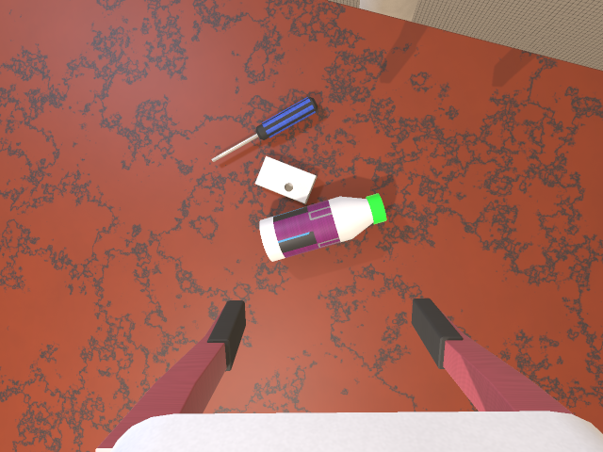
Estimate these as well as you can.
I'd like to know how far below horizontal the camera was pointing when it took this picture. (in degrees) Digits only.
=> 83
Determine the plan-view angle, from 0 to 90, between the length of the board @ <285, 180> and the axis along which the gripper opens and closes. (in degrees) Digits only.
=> 23
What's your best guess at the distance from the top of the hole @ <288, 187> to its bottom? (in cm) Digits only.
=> 0.9
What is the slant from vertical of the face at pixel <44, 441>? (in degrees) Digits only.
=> 90
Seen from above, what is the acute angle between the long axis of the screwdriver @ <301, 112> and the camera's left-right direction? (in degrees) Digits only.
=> 28
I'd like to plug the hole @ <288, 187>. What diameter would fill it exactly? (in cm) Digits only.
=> 1.0
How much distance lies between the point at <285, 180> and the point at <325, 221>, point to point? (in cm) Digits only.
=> 7.4
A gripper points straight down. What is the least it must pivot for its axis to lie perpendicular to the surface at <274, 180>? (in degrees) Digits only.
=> 0
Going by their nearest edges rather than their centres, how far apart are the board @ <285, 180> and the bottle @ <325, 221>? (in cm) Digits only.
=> 0.7
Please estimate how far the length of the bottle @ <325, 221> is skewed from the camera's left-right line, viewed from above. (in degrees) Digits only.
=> 16
